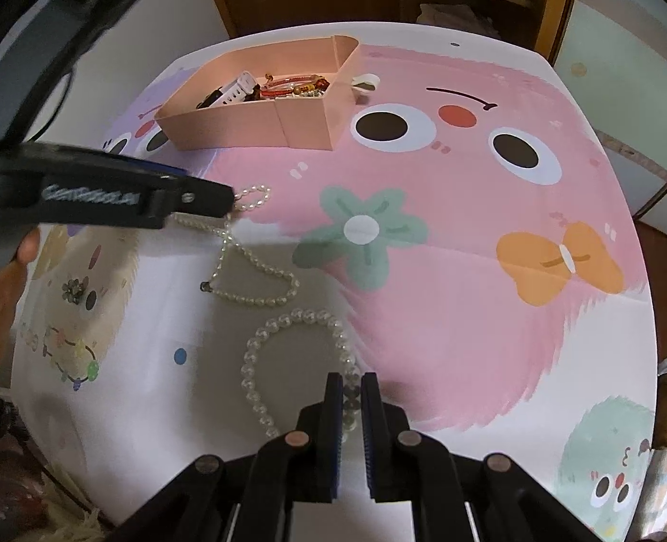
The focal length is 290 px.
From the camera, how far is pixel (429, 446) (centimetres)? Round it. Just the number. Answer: 7
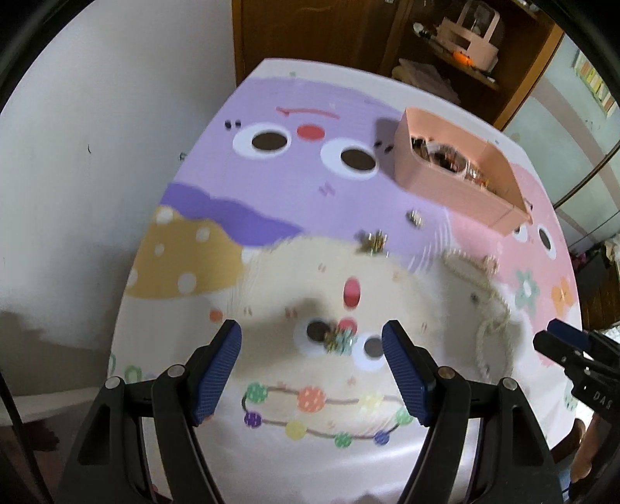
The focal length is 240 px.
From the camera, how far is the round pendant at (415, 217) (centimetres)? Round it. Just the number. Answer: 22
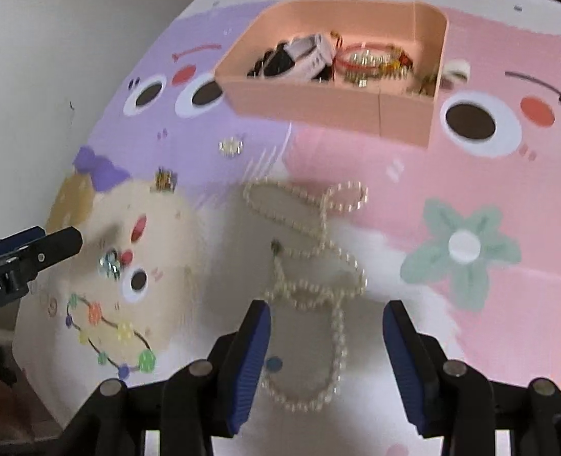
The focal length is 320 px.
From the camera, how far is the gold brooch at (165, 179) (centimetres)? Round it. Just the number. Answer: 24
